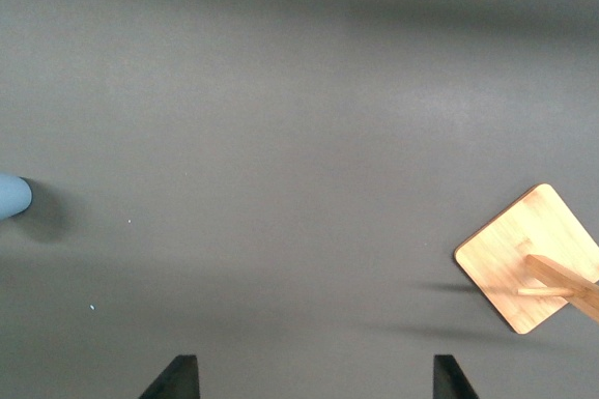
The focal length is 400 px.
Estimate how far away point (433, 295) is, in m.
0.58
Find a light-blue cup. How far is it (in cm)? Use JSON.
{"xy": [15, 190], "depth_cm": 54.7}
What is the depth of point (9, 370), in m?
0.63
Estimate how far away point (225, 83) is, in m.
0.55
